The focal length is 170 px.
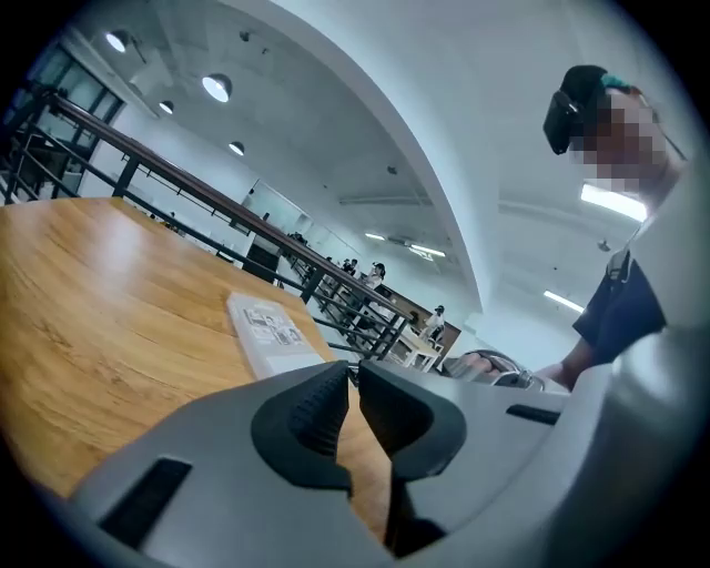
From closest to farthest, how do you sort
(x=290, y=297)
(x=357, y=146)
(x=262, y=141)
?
(x=290, y=297) < (x=357, y=146) < (x=262, y=141)

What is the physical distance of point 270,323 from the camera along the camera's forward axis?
392mm

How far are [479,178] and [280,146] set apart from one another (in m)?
5.244

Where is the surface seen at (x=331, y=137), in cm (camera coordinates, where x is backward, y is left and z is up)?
(-314.0, 50.1, 332.8)

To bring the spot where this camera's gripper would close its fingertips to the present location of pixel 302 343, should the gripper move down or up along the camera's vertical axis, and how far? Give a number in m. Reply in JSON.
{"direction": "down", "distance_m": 0.107}

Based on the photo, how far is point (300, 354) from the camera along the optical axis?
1.180 ft

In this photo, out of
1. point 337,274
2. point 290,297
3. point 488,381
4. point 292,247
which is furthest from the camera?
point 337,274

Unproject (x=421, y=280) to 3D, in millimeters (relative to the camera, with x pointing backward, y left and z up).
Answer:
(-5118, -2169, 35)

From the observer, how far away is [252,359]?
281 mm

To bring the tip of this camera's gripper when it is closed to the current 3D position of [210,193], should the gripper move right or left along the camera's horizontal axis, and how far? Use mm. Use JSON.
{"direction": "left", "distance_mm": 685}

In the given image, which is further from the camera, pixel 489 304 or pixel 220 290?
pixel 489 304

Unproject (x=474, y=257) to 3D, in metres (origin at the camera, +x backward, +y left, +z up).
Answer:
(-2.204, -1.836, 0.353)

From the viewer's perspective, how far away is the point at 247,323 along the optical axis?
332 millimetres

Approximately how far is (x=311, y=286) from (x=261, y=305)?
665mm

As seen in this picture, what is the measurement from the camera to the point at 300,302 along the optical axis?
0.805m

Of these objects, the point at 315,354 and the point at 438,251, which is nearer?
the point at 315,354

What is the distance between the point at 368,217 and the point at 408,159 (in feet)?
14.092

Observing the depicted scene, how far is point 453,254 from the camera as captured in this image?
14.659ft

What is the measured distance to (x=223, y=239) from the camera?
187.83 inches

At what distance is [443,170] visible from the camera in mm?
1244

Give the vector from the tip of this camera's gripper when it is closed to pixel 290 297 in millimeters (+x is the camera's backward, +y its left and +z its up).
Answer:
(-661, 308, -26)

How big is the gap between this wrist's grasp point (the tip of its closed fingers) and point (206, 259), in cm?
70.2

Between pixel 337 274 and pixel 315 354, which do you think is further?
pixel 337 274

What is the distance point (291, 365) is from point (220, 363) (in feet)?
0.439

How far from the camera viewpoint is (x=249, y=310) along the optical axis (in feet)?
1.238

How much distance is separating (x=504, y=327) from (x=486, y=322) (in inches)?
19.57

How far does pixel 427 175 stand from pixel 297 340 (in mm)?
1616
